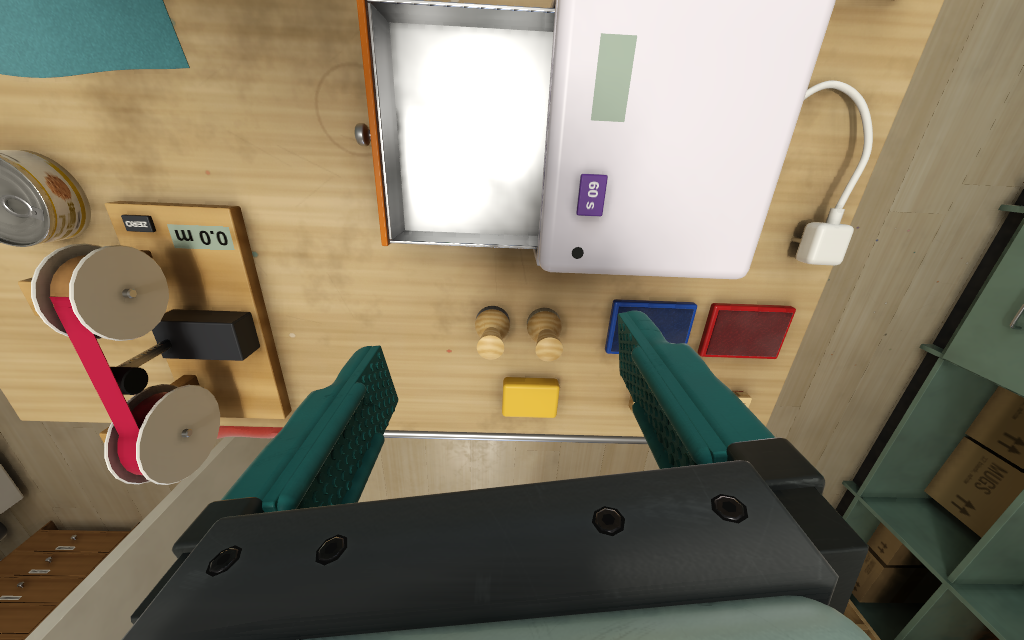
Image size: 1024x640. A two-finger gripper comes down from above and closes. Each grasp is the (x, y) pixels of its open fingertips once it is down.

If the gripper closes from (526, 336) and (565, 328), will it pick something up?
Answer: Yes

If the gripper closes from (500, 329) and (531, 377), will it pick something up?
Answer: No

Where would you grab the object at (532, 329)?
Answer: [[525, 339], [567, 330]]

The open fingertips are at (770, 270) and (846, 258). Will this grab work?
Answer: No

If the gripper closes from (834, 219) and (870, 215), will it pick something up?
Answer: No

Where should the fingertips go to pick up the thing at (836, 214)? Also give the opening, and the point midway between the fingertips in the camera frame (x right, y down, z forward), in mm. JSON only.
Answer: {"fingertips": [[777, 226], [850, 206]], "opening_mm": 71, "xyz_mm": [307, -106, 376]}

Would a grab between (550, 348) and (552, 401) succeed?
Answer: No

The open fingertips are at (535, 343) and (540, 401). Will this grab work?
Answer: No

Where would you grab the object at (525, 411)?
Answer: [[496, 384], [561, 400]]

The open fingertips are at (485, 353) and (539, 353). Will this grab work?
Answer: No

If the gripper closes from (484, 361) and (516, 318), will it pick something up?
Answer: Yes

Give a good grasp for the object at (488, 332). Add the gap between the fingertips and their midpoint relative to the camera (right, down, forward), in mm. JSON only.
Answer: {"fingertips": [[470, 332], [513, 335]], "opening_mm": 46, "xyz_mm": [-21, 15, 396]}

